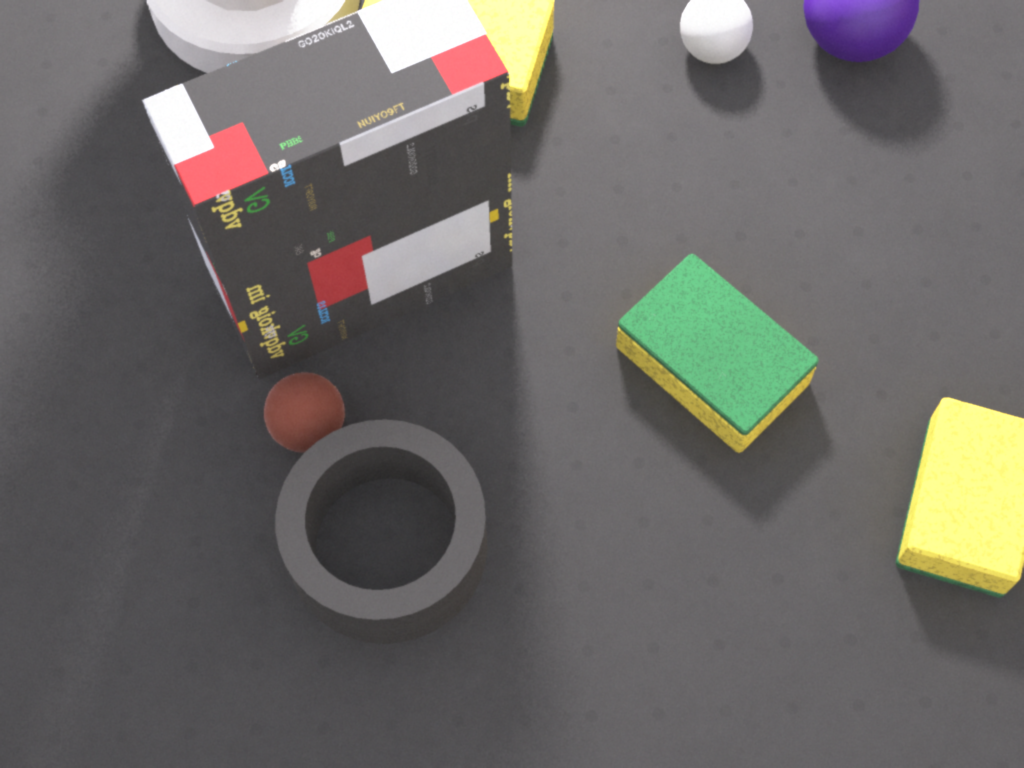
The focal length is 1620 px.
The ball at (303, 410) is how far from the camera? 84.4 cm.
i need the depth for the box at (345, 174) 75.4 cm.
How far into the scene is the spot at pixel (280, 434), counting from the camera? 85.0 cm.
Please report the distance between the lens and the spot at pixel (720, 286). 88.2 cm.
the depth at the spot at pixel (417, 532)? 86.0 cm.
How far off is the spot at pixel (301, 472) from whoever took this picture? 82.3 cm.
